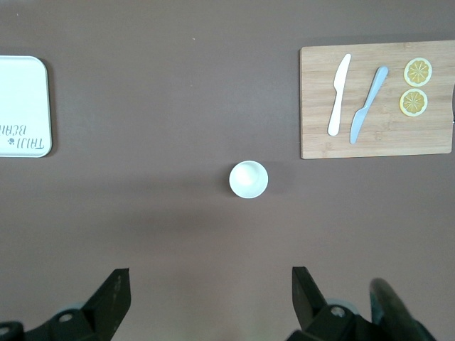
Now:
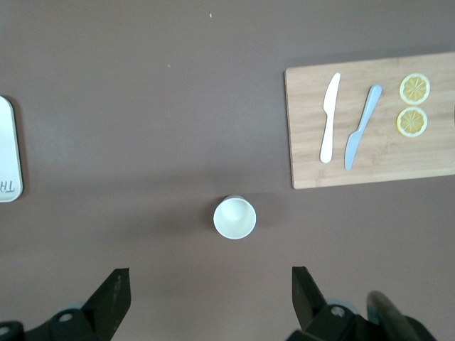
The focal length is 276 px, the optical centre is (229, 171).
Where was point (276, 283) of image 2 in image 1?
[280, 245]
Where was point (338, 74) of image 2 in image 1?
[348, 55]
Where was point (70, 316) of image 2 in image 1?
on the gripper
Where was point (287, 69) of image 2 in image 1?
[302, 48]
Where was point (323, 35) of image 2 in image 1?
[337, 18]
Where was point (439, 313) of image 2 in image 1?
[427, 280]
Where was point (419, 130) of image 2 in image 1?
[419, 110]
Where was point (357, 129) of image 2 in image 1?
[363, 106]
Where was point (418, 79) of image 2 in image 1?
[421, 63]
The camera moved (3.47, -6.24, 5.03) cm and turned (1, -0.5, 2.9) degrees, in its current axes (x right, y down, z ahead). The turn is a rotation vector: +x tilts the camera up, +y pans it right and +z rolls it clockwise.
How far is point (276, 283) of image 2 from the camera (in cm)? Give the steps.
Match in image 1: (280, 245)
Lens distortion: small
Without the rotation = (280, 245) rotated by (-1, 0.5, -2.9) degrees = (287, 248)
Shift in y = 248 - 283 = -35 px
Pixels from centre = 248 - 171 = 77 px
Depth = (focal length · move down - pixels from centre · move ahead) / shift = (276 · (-6.24) - 77 · 5.03) / (-35) = (-1722.24 - 387.31) / (-35) = -2109.55 / (-35) = 60.3 cm
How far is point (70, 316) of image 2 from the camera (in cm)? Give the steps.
Match in image 1: it moves with the camera, so can't triangulate
Depth ≈ 10.4 cm
